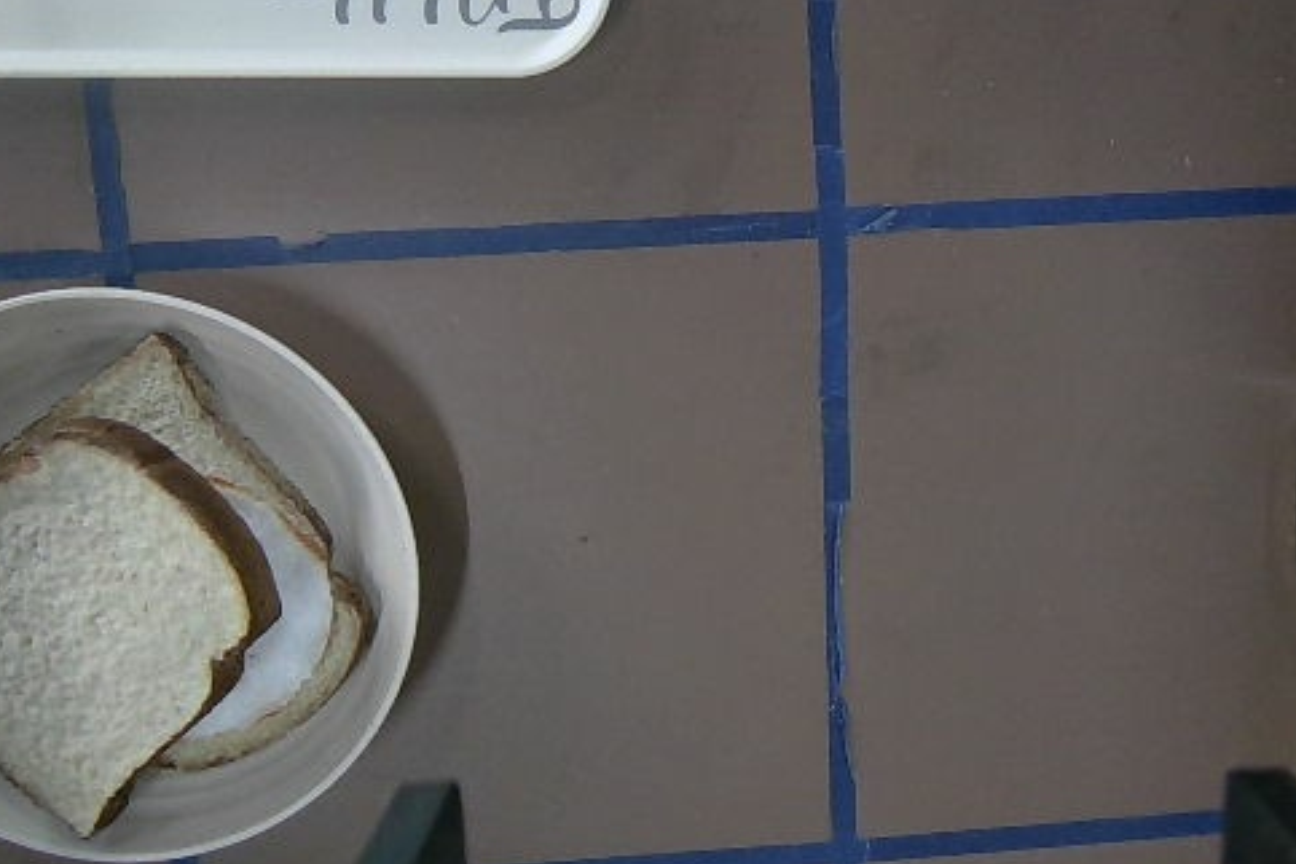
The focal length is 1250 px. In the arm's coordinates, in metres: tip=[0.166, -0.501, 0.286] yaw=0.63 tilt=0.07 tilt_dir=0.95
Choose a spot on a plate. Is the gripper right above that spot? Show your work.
Plate: pixel (382, 551)
Where the gripper would land: (723, 445)
Gap right in the image ~ -0.120 m
Gap up in the image ~ -0.032 m
Image right, in the arm's axes = (cos(yaw), sin(yaw)) = (cos(0.63), sin(0.63)) = (0.808, 0.589)
Image up, in the arm's axes = (-sin(yaw), cos(yaw)) = (-0.589, 0.808)
Move = gap right * image right + gap up * image up = -0.120 * (0.808, 0.589) + (-0.032) * (-0.589, 0.808) = (-0.078, -0.097) m
Target = tip + move = (0.166, -0.501) + (-0.078, -0.097) = (0.088, -0.598) m
Distance to move = sqrt((-0.078)**2 + (-0.097)**2) = 0.124 m
Lined up (within 0.02 m)? 0.124 >= 0.02, so no
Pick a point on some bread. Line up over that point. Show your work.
Bread: pixel (65, 626)
Where the gripper would land: (723, 445)
Gap right in the image ~ -0.225 m
Gap up in the image ~ -0.052 m
Image right, in the arm's axes = (cos(yaw), sin(yaw)) = (cos(0.63), sin(0.63)) = (0.808, 0.589)
Image up, in the arm's axes = (-sin(yaw), cos(yaw)) = (-0.589, 0.808)
Move = gap right * image right + gap up * image up = -0.225 * (0.808, 0.589) + (-0.052) * (-0.589, 0.808) = (-0.151, -0.175) m
Target = tip + move = (0.166, -0.501) + (-0.151, -0.175) = (0.015, -0.676) m
Distance to move = sqrt((-0.151)**2 + (-0.175)**2) = 0.231 m
Lined up before moving (within 0.02 m)? 0.231 >= 0.02, so no
